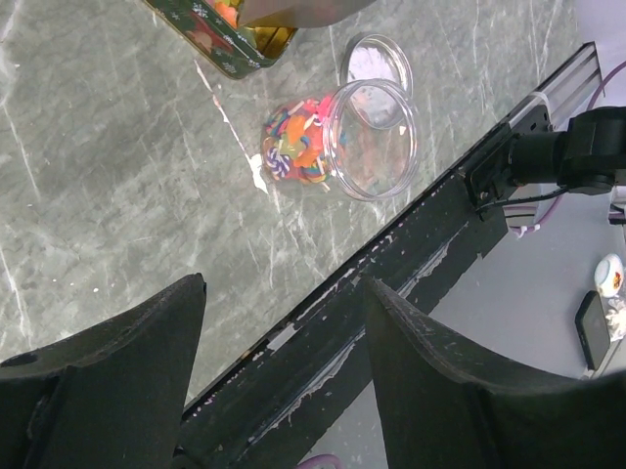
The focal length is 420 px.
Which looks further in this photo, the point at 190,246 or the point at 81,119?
the point at 190,246

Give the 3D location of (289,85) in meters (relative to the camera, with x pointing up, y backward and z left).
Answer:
(0.127, -0.359, 0.021)

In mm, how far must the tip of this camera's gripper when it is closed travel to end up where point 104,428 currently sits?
82

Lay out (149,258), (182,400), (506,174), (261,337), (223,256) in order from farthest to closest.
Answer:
1. (506,174)
2. (261,337)
3. (223,256)
4. (149,258)
5. (182,400)

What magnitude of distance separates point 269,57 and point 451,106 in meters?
0.27

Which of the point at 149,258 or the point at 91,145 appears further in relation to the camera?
the point at 149,258

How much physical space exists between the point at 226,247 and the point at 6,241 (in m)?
0.15

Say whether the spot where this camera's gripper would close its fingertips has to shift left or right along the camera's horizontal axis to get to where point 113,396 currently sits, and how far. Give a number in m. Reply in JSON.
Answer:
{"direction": "left", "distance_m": 0.027}

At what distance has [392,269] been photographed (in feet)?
1.47

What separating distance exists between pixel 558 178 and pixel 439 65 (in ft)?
0.62

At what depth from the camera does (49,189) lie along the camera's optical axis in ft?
0.86

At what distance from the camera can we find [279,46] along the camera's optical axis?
0.30 m

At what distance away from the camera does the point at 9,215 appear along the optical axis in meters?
0.25

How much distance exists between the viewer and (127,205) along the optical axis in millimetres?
291

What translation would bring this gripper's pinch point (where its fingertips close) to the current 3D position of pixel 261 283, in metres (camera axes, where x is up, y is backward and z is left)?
(-0.024, -0.211, 0.033)

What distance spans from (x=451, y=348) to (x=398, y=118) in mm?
371

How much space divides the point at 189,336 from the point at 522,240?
0.57 meters

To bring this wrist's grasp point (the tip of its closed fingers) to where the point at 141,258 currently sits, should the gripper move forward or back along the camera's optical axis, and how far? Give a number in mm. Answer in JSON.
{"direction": "forward", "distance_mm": 150}

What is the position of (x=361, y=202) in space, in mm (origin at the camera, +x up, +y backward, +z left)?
(31, -418, -47)

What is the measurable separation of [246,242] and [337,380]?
170 millimetres

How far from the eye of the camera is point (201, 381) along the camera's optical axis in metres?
0.33

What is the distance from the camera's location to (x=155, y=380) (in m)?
0.10

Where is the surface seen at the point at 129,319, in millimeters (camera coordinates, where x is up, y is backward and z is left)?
(-20, -99, 44)

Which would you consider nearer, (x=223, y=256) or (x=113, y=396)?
(x=113, y=396)

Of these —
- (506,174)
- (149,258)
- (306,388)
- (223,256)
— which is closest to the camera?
(149,258)

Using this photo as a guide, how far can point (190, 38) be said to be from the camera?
0.30 m

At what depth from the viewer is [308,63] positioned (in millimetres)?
369
